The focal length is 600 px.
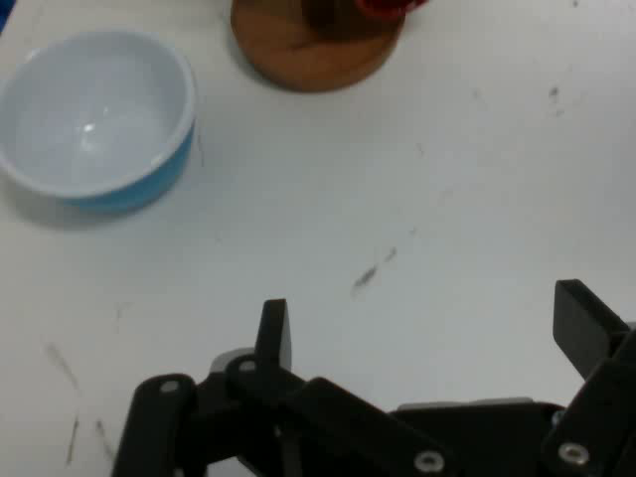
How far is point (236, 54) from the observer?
52.6 cm

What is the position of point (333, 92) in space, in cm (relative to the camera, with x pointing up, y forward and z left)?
(12.1, 50.4, -1.2)

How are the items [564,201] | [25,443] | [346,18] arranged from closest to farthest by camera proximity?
[25,443]
[564,201]
[346,18]

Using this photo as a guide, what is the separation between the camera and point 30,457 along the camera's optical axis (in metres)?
0.390

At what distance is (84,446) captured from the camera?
39.1 cm

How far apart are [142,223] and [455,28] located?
0.314 m

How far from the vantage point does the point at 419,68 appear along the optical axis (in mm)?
511

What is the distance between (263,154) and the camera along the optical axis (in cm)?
48.1

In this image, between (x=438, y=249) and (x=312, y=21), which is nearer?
(x=438, y=249)

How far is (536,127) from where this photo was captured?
481 millimetres

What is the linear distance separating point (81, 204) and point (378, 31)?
274 mm

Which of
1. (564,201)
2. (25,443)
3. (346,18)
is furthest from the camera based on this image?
(346,18)

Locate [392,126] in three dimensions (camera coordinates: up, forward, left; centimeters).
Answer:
(9.0, 48.7, -5.9)

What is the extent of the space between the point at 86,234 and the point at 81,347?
0.088 meters

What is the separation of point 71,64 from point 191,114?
0.352 ft

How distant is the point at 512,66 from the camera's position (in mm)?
508

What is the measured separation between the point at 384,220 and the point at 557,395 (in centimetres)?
16.8

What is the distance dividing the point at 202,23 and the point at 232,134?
0.125 m

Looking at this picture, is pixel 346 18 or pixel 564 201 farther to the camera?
pixel 346 18

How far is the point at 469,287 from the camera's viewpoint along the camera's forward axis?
1.404 ft

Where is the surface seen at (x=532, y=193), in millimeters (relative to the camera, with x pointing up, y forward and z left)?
(34, 457, -161)

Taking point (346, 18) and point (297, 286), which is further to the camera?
point (346, 18)

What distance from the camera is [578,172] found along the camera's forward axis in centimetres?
46.2
